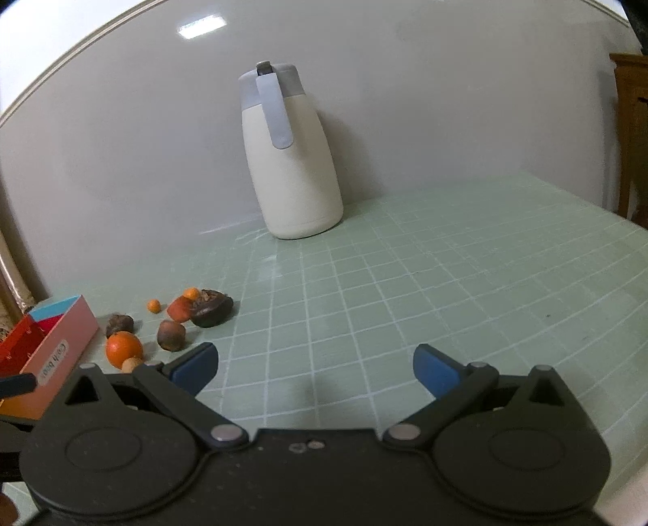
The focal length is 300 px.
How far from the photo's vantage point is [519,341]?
0.603 feet

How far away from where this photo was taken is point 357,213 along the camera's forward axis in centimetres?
49.1

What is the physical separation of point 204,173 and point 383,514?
579mm

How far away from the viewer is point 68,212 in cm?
51.8

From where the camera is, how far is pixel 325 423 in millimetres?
174

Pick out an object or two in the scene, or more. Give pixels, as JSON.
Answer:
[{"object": "wooden cabinet", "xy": [632, 133]}]

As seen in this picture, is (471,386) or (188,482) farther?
(471,386)

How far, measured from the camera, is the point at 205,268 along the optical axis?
440 millimetres

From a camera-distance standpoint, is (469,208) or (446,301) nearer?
(446,301)

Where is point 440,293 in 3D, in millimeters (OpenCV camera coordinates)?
(113, 16, 261)

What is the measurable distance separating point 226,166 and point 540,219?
52.9cm

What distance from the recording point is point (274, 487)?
42mm

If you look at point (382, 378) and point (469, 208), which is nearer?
point (382, 378)

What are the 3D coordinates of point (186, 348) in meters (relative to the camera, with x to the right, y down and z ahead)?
(-0.132, 0.073, 0.275)

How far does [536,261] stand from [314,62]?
0.463m

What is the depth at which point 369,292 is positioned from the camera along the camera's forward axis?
0.951 ft

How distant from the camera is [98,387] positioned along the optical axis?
2.50 inches

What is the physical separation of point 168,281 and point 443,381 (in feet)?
1.431
